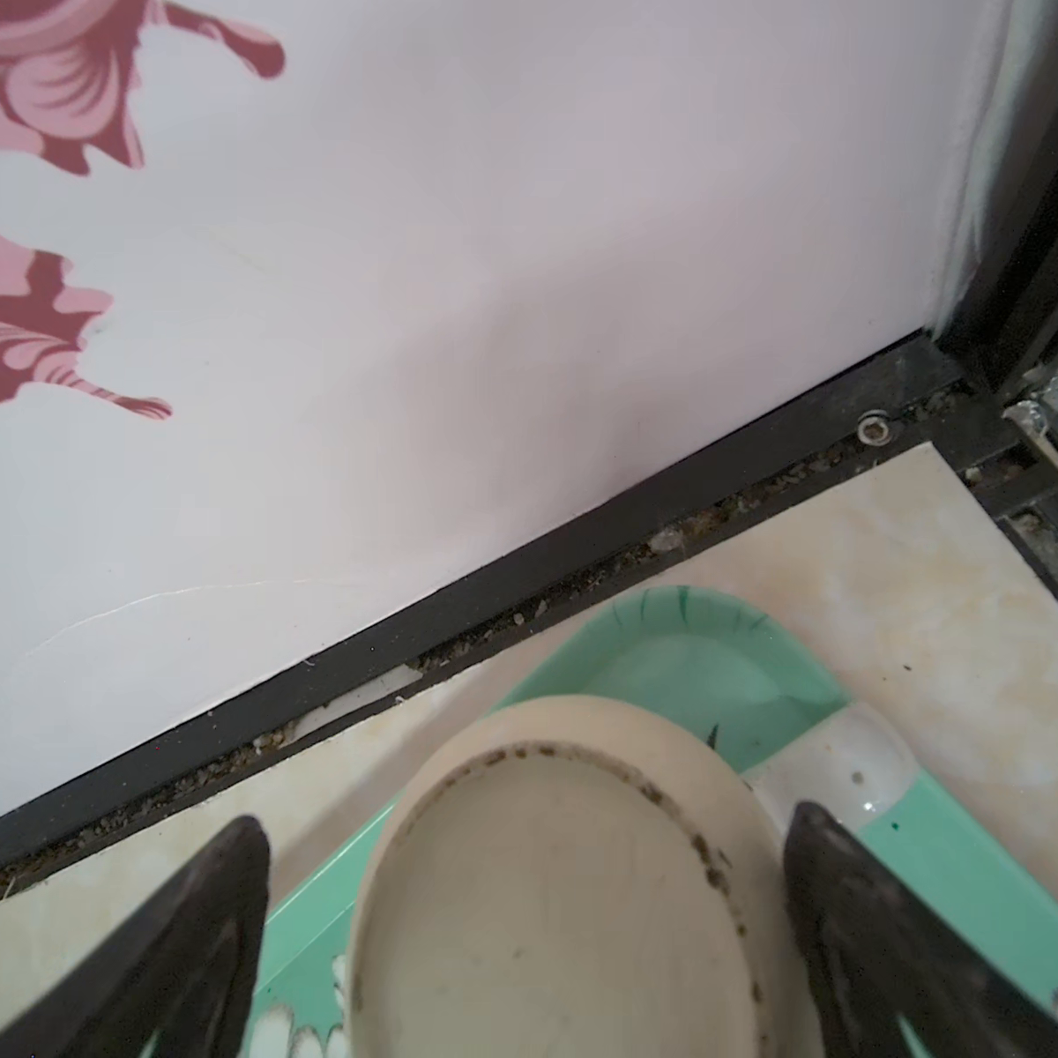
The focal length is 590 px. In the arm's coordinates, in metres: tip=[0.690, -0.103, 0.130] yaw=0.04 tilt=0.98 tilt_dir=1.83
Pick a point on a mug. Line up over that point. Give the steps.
Mug: at (553, 915)
Spot straight below the gripper: (530, 839)
Gap right in the picture ≈ 0.004 m
Gap up in the picture ≈ -0.010 m
Picture right, in the arm's axes = (cos(yaw), sin(yaw)) = (cos(0.04), sin(0.04)) = (0.999, 0.040)
Picture up, in the arm's axes = (-sin(yaw), cos(yaw)) = (-0.040, 0.999)
Move = gap right · picture right + gap up · picture up = 0.004 · (0.999, 0.040) + (-0.010) · (-0.040, 0.999) = (0.004, -0.010) m
New position = tip + move = (0.690, -0.103) + (0.004, -0.010) = (0.694, -0.113) m
Distance to move = √(0.004² + (-0.010)²) = 0.011 m
Lined up before moving (within 0.02 m)? 0.011 < 0.02, so yes
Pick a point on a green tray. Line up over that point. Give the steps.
Green tray: at (691, 642)
Spot straight below the gripper: (530, 839)
Gap right in the picture ≈ 0.028 m
Gap up in the picture ≈ 0.051 m
Picture right, in the arm's axes = (cos(yaw), sin(yaw)) = (cos(0.04), sin(0.04)) = (0.999, 0.040)
Picture up, in the arm's axes = (-sin(yaw), cos(yaw)) = (-0.040, 0.999)
Move = gap right · picture right + gap up · picture up = 0.028 · (0.999, 0.040) + 0.051 · (-0.040, 0.999) = (0.026, 0.052) m
New position = tip + move = (0.690, -0.103) + (0.026, 0.052) = (0.716, -0.051) m
Distance to move = √(0.026² + 0.052²) = 0.058 m
Lined up before moving (within 0.02 m)? 0.058 ≥ 0.02, so no
